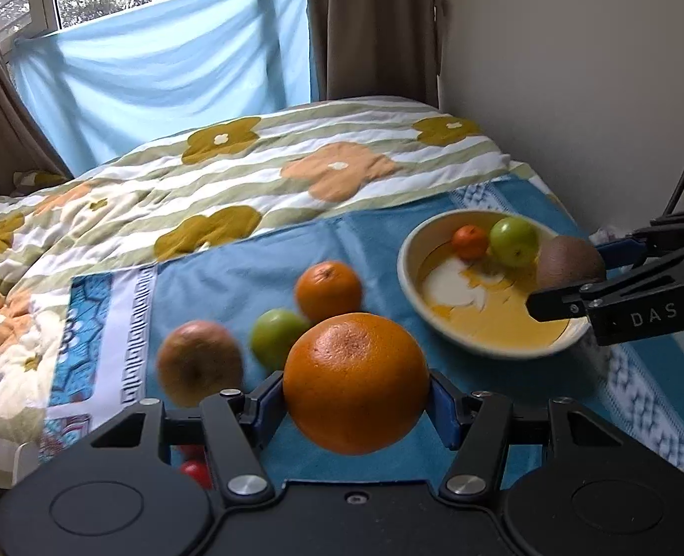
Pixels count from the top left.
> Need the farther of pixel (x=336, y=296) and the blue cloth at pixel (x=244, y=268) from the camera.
The blue cloth at pixel (x=244, y=268)
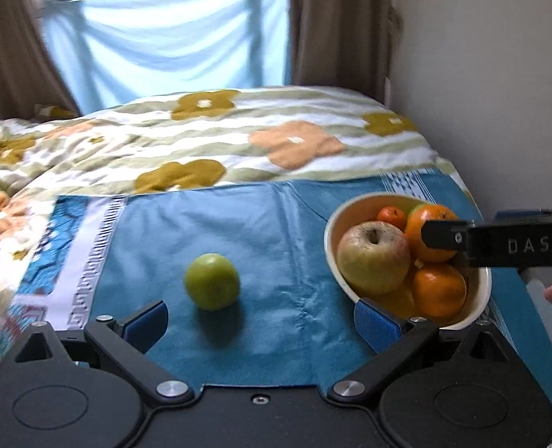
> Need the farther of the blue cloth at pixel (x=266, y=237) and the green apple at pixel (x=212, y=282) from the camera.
The blue cloth
